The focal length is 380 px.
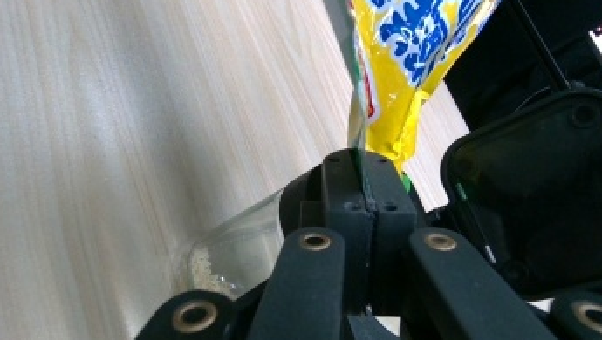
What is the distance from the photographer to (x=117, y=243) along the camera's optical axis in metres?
0.155

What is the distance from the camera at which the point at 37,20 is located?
0.170 metres

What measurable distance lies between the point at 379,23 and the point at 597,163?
0.105m

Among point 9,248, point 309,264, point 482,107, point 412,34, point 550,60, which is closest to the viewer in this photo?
point 309,264

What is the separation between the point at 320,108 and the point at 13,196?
20.5 centimetres

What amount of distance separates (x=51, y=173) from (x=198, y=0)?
0.504 ft

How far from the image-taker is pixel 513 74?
5.528 ft

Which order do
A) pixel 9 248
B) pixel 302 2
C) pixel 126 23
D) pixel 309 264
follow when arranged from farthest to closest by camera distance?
pixel 302 2 > pixel 126 23 > pixel 9 248 > pixel 309 264

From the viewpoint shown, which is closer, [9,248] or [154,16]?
[9,248]

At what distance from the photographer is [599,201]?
13.8 centimetres

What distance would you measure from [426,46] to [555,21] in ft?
6.281

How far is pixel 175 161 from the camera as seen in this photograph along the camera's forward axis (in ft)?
0.618

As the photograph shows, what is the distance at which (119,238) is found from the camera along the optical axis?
15.6cm

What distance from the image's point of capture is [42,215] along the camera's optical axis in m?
0.142

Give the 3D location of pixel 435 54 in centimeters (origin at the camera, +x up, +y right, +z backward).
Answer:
(3.8, 4.4, -12.0)

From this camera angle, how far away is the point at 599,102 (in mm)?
139

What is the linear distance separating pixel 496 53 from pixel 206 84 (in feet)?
6.282

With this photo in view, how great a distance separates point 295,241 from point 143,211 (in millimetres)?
117

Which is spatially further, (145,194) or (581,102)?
(145,194)

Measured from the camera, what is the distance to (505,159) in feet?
0.516

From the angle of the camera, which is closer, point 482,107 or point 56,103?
point 56,103

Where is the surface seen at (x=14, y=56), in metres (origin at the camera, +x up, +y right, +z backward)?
(0.046, -0.115, -0.157)

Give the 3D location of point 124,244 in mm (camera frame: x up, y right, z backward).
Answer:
(-30, -71, -157)
